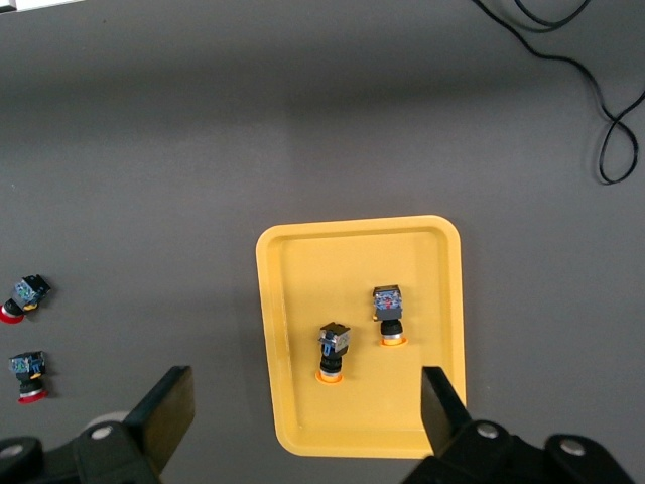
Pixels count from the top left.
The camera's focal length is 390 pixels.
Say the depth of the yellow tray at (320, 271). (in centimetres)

Estimated at 54.5 centimetres.

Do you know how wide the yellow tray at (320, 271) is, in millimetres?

261 millimetres, roughly.

